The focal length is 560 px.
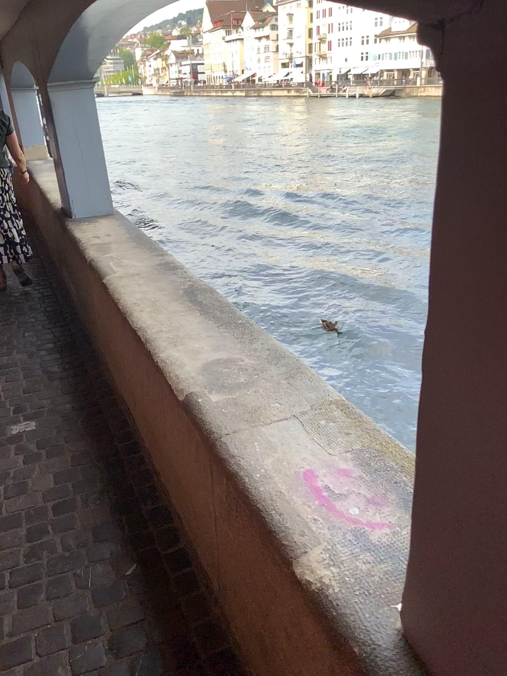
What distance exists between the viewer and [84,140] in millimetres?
3734

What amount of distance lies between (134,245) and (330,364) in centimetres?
171

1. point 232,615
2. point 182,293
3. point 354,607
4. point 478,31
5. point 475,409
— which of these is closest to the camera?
point 478,31

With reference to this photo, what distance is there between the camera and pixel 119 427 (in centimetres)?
256

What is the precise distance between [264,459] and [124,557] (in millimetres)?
823

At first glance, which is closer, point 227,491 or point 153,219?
point 227,491

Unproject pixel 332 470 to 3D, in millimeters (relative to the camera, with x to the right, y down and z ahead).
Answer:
(185, 321, 1289)

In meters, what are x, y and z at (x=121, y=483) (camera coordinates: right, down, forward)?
(-0.52, 0.60, 2.20)

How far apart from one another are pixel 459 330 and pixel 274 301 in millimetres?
1636

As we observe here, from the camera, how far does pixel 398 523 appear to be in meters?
1.12

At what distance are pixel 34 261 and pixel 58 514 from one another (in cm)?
298

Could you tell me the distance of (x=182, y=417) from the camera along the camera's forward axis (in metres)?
1.72

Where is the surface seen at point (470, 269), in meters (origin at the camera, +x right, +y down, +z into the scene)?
(0.23, -0.06, 0.59)

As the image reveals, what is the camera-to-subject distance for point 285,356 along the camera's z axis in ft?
5.96

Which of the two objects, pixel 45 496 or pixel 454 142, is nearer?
pixel 454 142

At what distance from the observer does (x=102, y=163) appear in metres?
3.92

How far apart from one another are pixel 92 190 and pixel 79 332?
101 centimetres

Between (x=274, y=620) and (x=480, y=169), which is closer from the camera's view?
(x=480, y=169)

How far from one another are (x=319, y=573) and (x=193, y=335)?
1110 mm

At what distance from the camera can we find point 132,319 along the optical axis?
86.3 inches

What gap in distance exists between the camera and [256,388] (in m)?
1.63

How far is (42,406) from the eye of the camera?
2779 mm

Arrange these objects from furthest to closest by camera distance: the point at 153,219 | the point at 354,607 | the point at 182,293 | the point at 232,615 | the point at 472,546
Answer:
the point at 153,219 > the point at 182,293 > the point at 232,615 > the point at 354,607 > the point at 472,546
